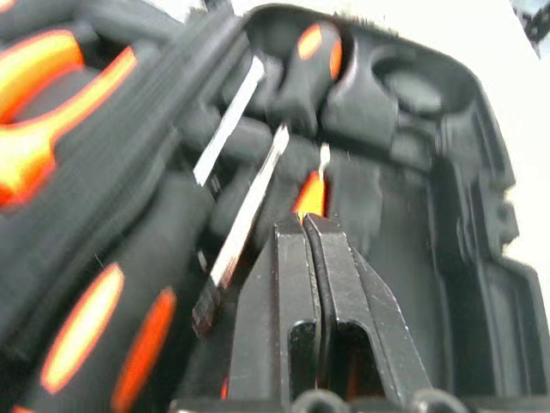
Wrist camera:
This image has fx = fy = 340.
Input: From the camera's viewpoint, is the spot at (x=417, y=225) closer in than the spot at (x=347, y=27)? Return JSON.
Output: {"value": true}
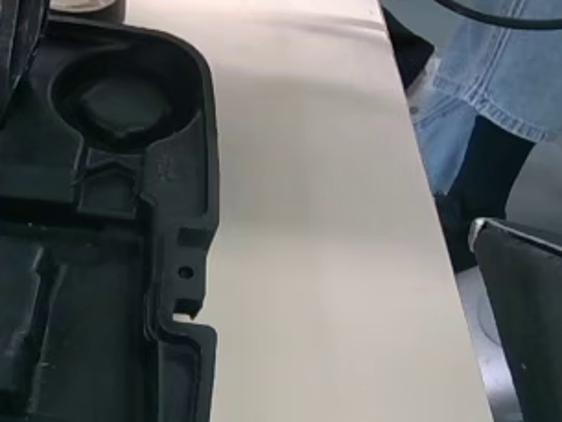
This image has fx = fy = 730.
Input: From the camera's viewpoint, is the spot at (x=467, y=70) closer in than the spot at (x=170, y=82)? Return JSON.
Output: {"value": false}
